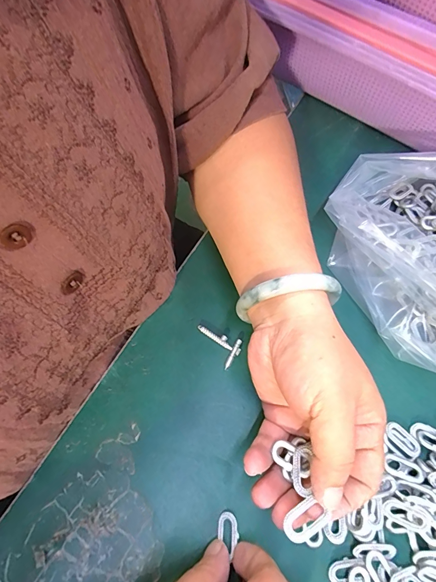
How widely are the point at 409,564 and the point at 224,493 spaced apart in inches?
4.90

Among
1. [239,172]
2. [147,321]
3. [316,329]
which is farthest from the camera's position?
[147,321]

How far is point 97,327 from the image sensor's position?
0.704 feet

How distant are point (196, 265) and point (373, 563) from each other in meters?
0.237

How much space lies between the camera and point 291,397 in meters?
0.184

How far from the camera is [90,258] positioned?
0.187 m

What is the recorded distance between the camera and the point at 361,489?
0.188m

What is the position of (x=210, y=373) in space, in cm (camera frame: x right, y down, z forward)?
(-0.6, 6.2, 26.0)

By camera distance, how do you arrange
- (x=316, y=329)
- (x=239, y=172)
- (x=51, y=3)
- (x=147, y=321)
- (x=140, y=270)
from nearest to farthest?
(x=51, y=3) → (x=316, y=329) → (x=140, y=270) → (x=239, y=172) → (x=147, y=321)

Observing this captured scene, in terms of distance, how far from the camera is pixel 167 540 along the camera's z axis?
0.730 ft

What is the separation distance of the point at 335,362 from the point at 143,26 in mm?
200

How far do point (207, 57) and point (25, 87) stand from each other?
0.134 meters

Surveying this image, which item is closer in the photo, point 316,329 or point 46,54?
point 46,54

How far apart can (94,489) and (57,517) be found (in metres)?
0.026

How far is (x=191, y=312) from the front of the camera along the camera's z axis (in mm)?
279

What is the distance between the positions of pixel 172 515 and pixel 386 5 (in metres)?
0.396

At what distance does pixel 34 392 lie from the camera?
0.186m

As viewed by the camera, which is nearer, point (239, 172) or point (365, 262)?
point (239, 172)

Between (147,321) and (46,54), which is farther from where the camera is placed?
(147,321)

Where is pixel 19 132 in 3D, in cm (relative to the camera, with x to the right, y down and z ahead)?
(-8.5, -6.8, 14.9)

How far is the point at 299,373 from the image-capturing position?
0.589 ft

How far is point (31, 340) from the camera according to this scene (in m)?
0.178

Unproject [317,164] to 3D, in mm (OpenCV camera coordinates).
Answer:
(97, -124, 339)
